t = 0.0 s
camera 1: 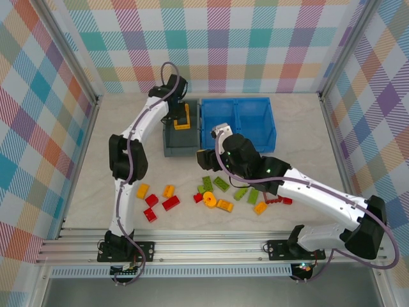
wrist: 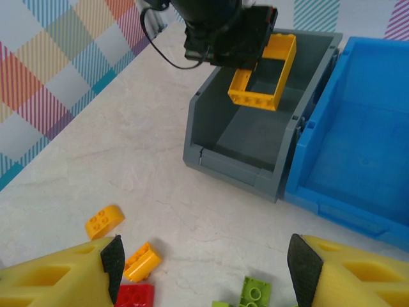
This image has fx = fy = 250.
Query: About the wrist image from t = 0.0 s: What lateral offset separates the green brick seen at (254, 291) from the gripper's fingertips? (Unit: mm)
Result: Just about 61 mm right.
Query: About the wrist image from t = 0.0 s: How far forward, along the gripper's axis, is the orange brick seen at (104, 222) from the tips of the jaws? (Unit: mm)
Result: The orange brick seen at (104, 222) is 240 mm ahead.
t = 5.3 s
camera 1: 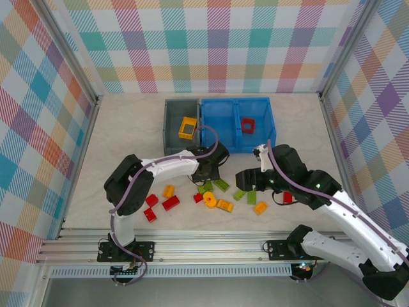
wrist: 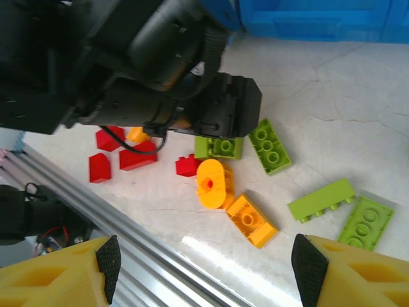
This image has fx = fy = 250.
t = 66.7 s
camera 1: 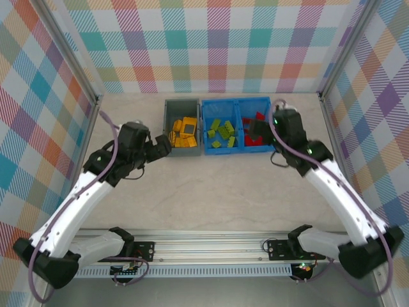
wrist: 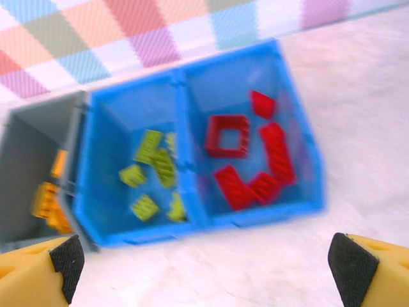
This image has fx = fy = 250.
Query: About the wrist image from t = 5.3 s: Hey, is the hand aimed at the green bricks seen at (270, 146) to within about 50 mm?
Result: No
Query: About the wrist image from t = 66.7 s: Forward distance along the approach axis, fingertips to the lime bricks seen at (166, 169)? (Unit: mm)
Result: Estimated 295 mm.
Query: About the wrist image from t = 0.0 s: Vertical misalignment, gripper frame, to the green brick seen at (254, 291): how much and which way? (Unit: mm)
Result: Offset is 202 mm down.
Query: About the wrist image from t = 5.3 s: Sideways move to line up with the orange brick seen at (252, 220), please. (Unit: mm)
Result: Around 57 mm right.
